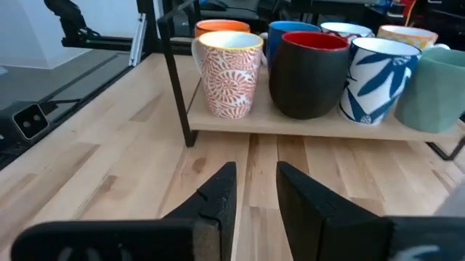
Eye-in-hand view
<question>How far are the fingers' ends from the black frame leg at (449, 158)?
(1) 11 centimeters
(2) 40 centimeters
(3) 21 centimeters
(4) 5 centimeters</question>
<answer>(2) 40 centimeters</answer>
<question>Does the direction the gripper faces take it within 3 centimeters of the patterned mug at (227, 50)?
(1) No
(2) Yes</question>
<answer>(1) No</answer>
<question>How far is the fingertip position from the dark red mug at (310, 61)?
(1) 12 centimeters
(2) 7 centimeters
(3) 39 centimeters
(4) 21 centimeters</question>
<answer>(4) 21 centimeters</answer>
<question>how far in front of the tool tip is the patterned mug at (227, 50), along the approach
(1) 19 centimeters
(2) 36 centimeters
(3) 10 centimeters
(4) 66 centimeters</question>
<answer>(1) 19 centimeters</answer>
